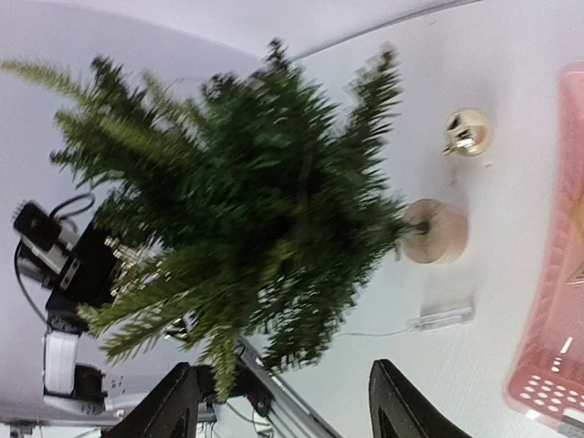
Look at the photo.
From the viewpoint, the point at [409, 147] is farther than the point at [167, 394] by approximately 344 mm.
The camera is separated from the gold bauble at [467, 131] by 296 mm.
The additional distance from the camera to the point at [319, 17], beyond the point at [52, 365], is 135 mm.
The point at [49, 109] and the gold bauble at [467, 131] sit about 759 mm from each other.
Looking through the camera, the point at [473, 117] is about 294 mm away.
